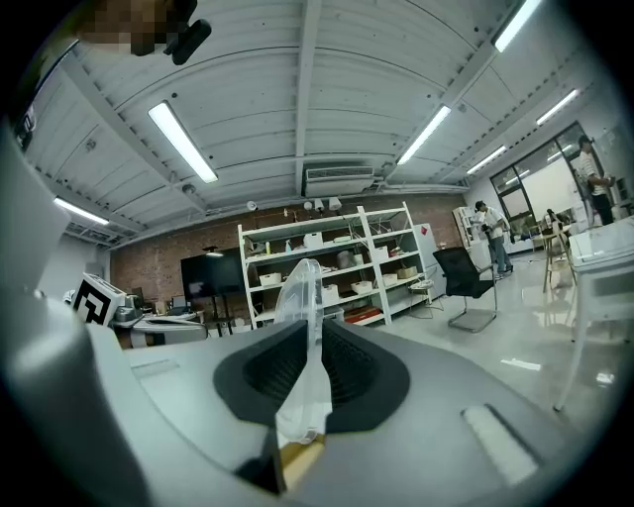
Please tell me the depth of the spot at (213, 149) as seen from the camera. Give it in feet. It's roughly 5.0 ft from the lens.
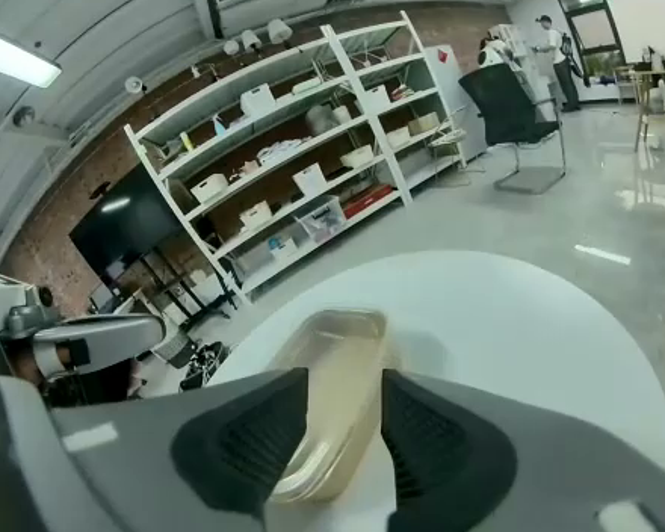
Please tell me the depth of the spot at (392, 56) as seen from the camera. Give it in feet. It's roughly 7.2 ft from the lens.
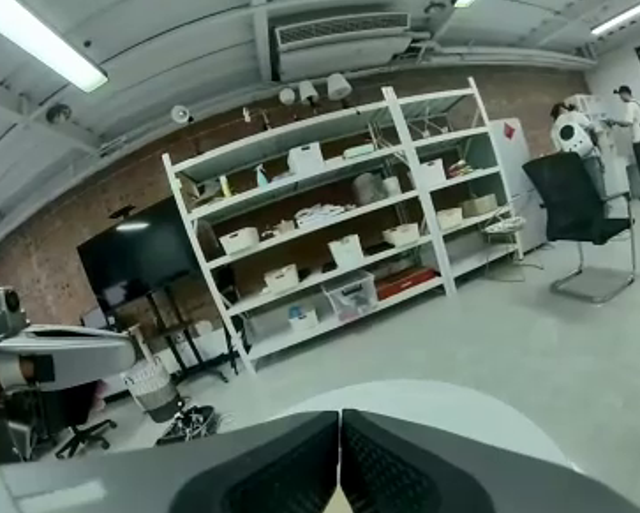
Please tell me the depth of the spot at (147, 256) as seen from the camera. Give it in feet. It's roughly 7.0 ft from the lens.
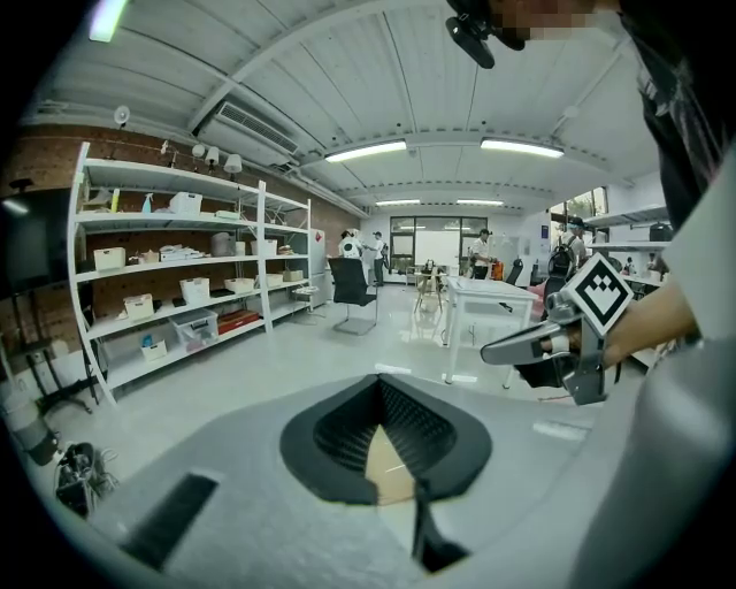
Please tell me the depth of the spot at (317, 203) as seen from the camera. Give it in feet. It's roughly 12.2 ft from the lens.
